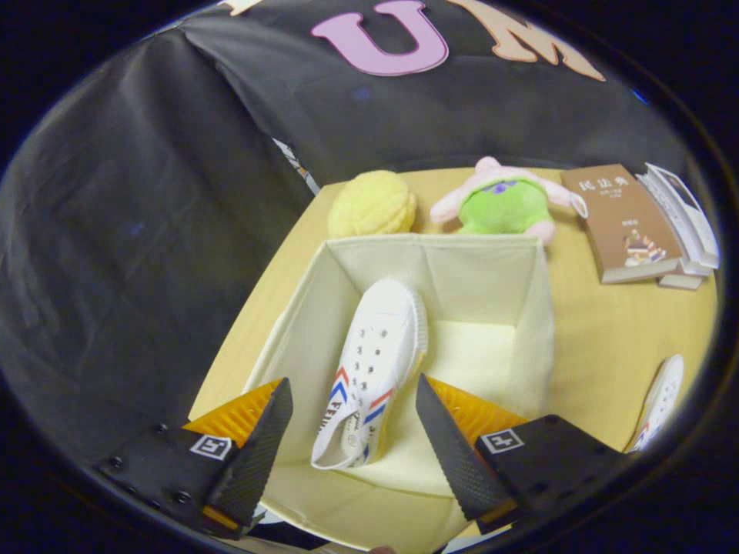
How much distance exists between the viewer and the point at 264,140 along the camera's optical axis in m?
0.653

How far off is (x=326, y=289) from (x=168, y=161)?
579 millimetres

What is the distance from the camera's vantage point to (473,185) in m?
0.335

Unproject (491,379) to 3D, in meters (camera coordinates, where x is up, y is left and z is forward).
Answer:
(-0.131, -0.140, 0.241)

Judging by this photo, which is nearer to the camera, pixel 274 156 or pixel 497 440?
pixel 497 440

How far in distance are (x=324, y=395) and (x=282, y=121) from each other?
83.1cm

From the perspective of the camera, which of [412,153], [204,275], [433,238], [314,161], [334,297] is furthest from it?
[314,161]

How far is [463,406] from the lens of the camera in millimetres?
99

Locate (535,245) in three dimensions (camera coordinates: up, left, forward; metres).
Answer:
(0.028, -0.122, 0.156)

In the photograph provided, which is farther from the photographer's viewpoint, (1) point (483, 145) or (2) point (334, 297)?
(1) point (483, 145)

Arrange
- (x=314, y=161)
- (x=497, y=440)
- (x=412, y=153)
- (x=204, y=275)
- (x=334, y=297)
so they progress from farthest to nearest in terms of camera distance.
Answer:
(x=314, y=161) > (x=412, y=153) > (x=204, y=275) > (x=334, y=297) > (x=497, y=440)

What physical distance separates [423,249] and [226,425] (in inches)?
7.89

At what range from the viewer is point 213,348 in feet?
1.810

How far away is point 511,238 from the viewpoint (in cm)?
16.3

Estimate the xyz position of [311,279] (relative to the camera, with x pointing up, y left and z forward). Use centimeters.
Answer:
(-0.3, 5.7, 24.2)

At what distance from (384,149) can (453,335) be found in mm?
637

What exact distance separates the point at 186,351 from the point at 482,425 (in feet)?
2.150

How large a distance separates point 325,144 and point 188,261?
0.556m

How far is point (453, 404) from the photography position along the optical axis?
102 millimetres

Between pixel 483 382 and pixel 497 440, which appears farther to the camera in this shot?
pixel 483 382

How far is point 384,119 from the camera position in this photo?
575 mm

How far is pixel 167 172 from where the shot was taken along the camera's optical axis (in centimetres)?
41.2

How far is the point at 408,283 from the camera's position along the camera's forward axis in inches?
10.49
